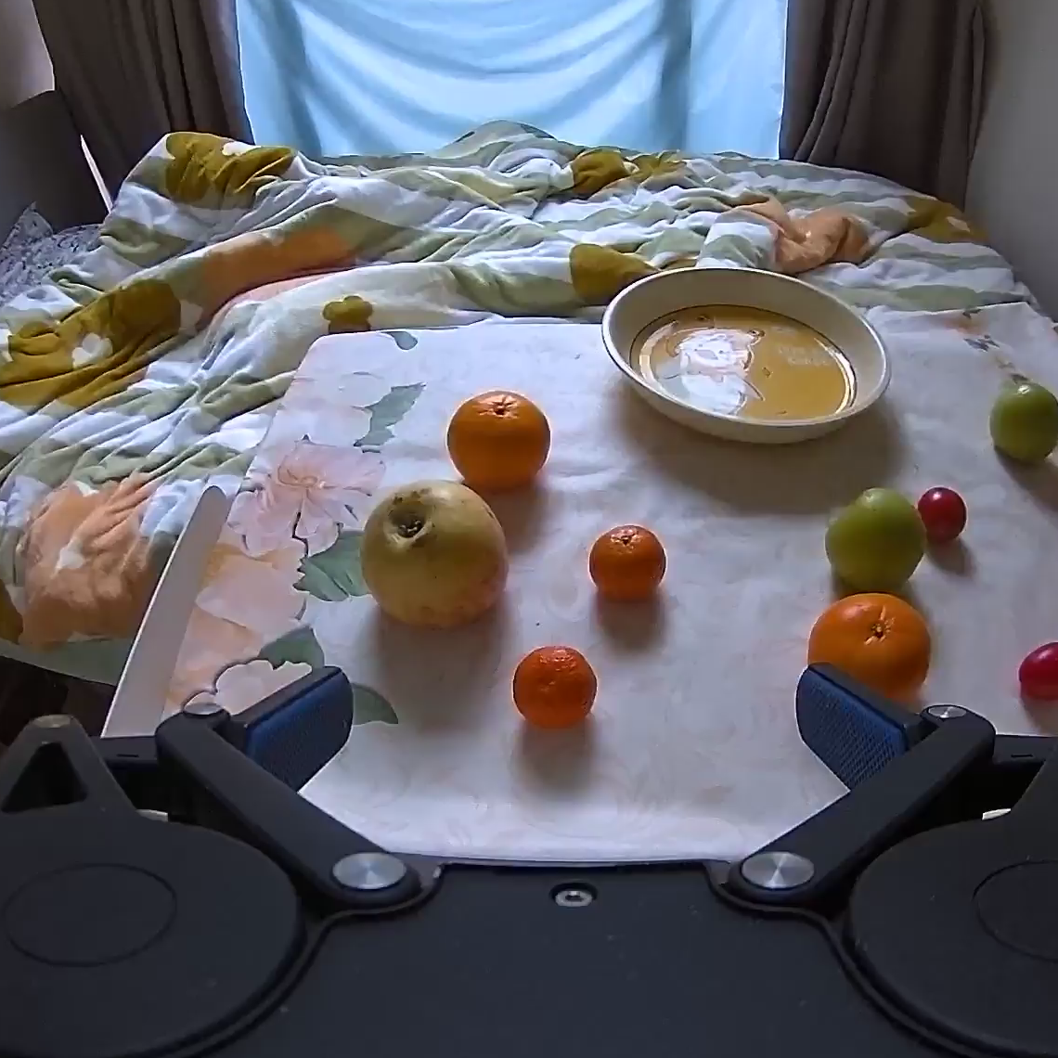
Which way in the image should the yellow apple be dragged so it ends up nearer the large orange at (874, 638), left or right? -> Right
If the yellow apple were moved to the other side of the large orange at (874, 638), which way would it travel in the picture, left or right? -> Right
